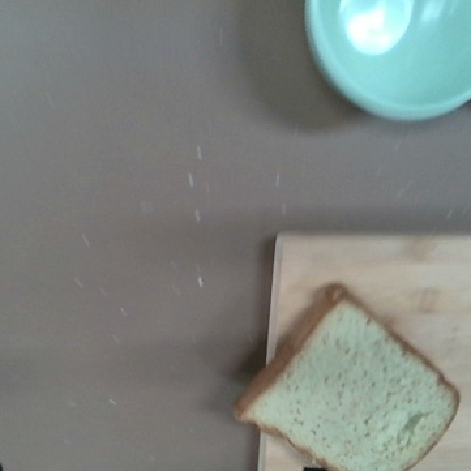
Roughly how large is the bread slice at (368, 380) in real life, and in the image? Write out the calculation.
Physical size ≈ 10.7 cm
Edge pixels: (308, 457), (402, 339)
Size in the image = √((402 - 308)² + (457 - 339)²) = 151 px
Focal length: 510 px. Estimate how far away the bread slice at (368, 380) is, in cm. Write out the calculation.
Distance from the camera = focal length · physical size / size in the image = 510 · 10.7 / 151 = 36.1 cm
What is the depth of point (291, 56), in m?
0.308
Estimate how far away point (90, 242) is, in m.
0.330
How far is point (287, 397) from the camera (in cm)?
34.5
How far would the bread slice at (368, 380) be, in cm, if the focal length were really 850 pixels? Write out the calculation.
Distance from the camera = focal length · physical size / size in the image = 850 · 10.7 / 151 = 60.2 cm
